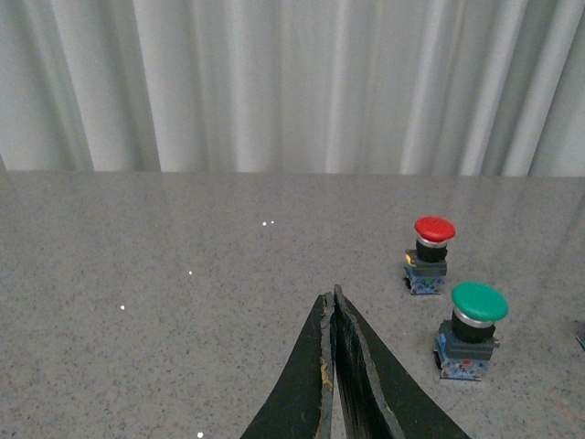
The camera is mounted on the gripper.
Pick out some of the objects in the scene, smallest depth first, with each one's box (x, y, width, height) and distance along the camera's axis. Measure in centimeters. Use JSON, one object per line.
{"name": "green push button", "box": [452, 282, 56, 40], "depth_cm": 26.5}
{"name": "red push button", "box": [415, 217, 41, 26], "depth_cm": 35.0}

